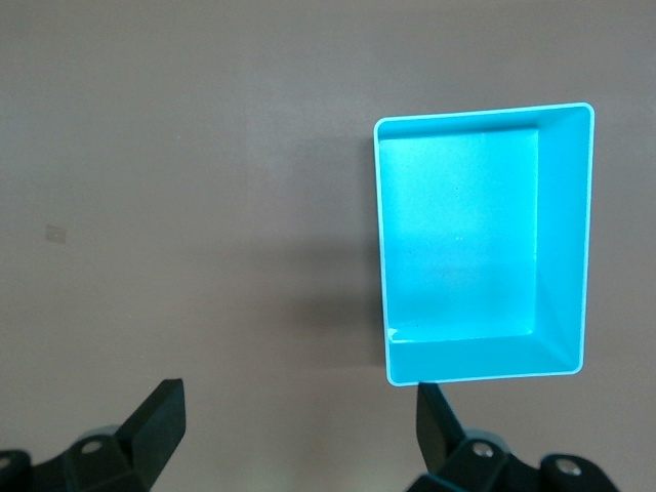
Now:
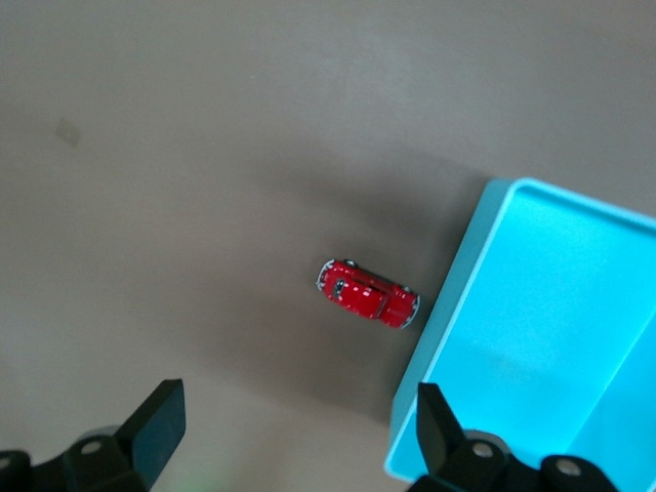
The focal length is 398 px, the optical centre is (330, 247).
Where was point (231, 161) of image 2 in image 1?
[186, 203]
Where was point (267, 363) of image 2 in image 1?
[274, 353]
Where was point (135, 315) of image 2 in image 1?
[155, 358]
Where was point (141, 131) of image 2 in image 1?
[111, 208]
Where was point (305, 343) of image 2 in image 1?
[298, 323]
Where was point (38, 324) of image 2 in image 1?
[77, 402]
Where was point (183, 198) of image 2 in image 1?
[160, 245]
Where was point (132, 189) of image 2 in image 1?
[119, 255]
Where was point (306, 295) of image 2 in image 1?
[282, 283]
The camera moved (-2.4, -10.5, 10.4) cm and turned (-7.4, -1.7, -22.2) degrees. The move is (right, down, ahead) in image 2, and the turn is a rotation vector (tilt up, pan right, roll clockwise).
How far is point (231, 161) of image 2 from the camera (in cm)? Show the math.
Match in image 1: (186, 203)
Lens distortion: small
Without the rotation = (186, 203) rotated by (7.4, 1.7, 22.2) degrees = (232, 101)
Disparity in y = 101 - 161 = -60 px
Pixels from centre = 101 - 247 = -146 px
Depth = (focal length * move down - pixels from centre * move ahead) / disparity = (398 * (-10.5) - (-146) * 10.4) / (-60) = (-4179 - (-1518.4)) / (-60) = -2660.6 / (-60) = 44.3 cm
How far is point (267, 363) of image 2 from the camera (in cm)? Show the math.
Match in image 1: (274, 353)
Lens distortion: small
Without the rotation = (274, 353) rotated by (7.4, 1.7, 22.2) degrees = (262, 275)
Disparity in y = 275 - 363 = -88 px
Pixels from centre = 275 - 247 = 28 px
Depth = (focal length * move down - pixels from centre * move ahead) / disparity = (398 * (-10.5) - 28 * 10.4) / (-88) = (-4179 - 291.2) / (-88) = -4470.2 / (-88) = 50.8 cm
